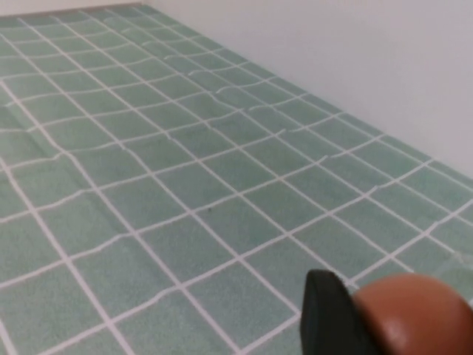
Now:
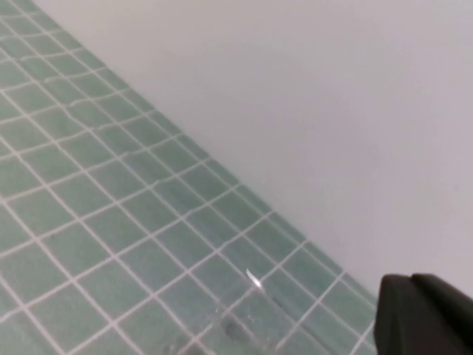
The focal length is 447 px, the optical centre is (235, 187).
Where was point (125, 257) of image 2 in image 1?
[301, 235]
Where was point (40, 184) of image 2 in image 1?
[191, 159]
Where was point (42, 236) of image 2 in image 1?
[198, 209]
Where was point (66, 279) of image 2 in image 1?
[231, 256]
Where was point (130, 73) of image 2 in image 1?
[277, 59]
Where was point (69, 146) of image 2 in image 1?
[220, 125]
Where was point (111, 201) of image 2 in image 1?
[273, 177]
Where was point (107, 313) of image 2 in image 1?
[290, 300]
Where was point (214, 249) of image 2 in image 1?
[421, 230]
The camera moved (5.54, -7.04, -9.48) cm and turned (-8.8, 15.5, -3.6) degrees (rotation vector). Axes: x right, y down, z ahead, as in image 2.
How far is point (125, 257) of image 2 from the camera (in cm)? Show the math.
Match in image 1: (301, 235)
Lens distortion: small
Without the rotation = (301, 235) rotated by (8.8, -15.5, 3.6) degrees = (178, 166)
Parallax in y = 166 − 257 = -91 px
Pixels from centre = 166 − 187 = -21 px
Depth = (focal length × move down − pixels from centre × move ahead) ÷ parallax = (447 × (-7.04) − (-21) × (-9.48)) ÷ (-91) = (-3146.88 − 199.08) ÷ (-91) = -3345.96 ÷ (-91) = 36.8 cm
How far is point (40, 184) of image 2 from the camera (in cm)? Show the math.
Match in image 1: (191, 159)
Lens distortion: small
Without the rotation = (191, 159) rotated by (8.8, -15.5, 3.6) degrees = (64, 77)
Parallax in y = 77 − 184 = -107 px
Pixels from centre = 77 − 187 = -110 px
Depth = (focal length × move down − pixels from centre × move ahead) ÷ parallax = (447 × (-7.04) − (-110) × (-9.48)) ÷ (-107) = (-3146.88 − 1042.8) ÷ (-107) = -4189.68 ÷ (-107) = 39.2 cm
